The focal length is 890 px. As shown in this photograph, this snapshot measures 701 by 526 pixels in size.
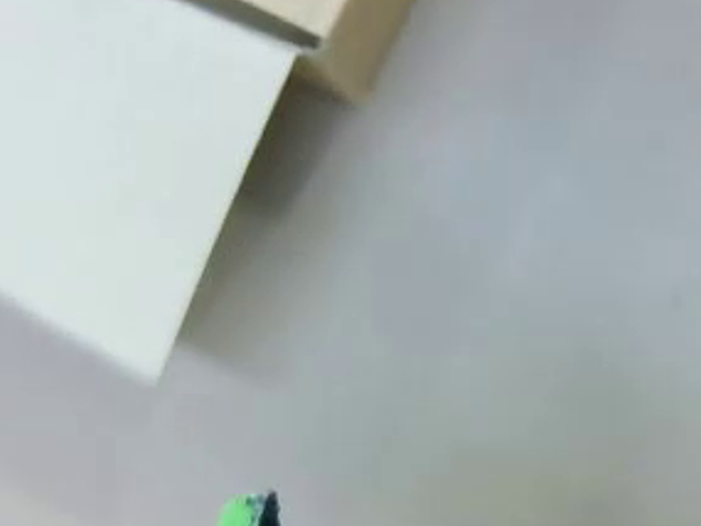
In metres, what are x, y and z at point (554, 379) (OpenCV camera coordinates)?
(0.083, 0.048, 0.359)

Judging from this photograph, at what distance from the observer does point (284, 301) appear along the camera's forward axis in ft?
1.238

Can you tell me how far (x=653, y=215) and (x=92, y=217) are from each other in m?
0.217

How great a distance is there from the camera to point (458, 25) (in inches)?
14.25

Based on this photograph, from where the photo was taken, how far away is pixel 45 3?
0.280 meters

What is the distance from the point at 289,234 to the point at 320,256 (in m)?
0.016

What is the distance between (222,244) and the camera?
0.382m

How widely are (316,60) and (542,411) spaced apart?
0.573ft

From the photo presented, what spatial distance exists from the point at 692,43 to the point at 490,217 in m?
0.112

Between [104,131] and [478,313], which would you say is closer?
[104,131]

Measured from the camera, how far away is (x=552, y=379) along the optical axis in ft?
1.178

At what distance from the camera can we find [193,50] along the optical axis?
10.66 inches

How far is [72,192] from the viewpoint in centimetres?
28.3

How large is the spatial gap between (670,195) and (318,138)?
0.147 meters

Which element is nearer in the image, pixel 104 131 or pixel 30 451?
pixel 104 131

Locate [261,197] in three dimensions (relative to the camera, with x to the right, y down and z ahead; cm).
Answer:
(-3.8, -2.7, 37.8)

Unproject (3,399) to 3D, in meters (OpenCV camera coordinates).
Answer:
(-0.166, 0.062, 0.402)

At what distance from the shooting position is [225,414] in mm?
383

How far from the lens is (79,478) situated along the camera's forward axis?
0.396 meters

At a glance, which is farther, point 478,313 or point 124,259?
point 478,313
